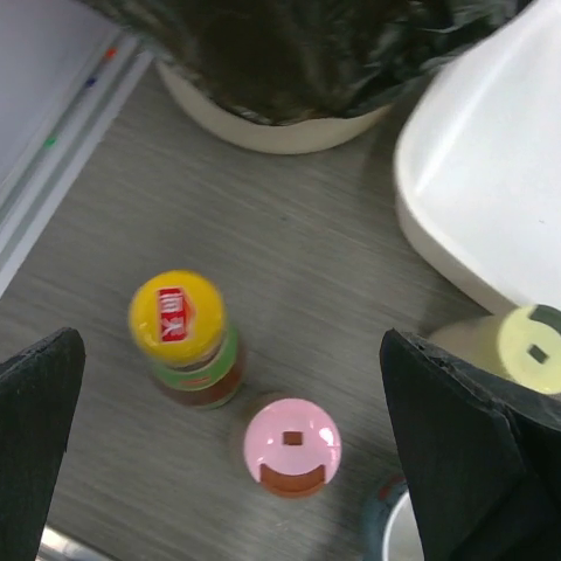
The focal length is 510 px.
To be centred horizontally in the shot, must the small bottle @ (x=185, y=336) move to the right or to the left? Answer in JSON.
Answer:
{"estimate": "right"}
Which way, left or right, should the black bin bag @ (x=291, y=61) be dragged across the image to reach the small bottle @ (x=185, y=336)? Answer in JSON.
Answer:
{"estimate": "left"}
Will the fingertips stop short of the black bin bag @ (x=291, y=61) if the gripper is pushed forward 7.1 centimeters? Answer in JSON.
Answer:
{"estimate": true}
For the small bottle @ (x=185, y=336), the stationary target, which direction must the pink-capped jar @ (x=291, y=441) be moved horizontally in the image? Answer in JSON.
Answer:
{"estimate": "left"}
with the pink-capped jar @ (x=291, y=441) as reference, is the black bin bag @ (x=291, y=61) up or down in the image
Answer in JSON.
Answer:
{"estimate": "up"}
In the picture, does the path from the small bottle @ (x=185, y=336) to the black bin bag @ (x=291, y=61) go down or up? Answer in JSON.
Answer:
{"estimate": "up"}
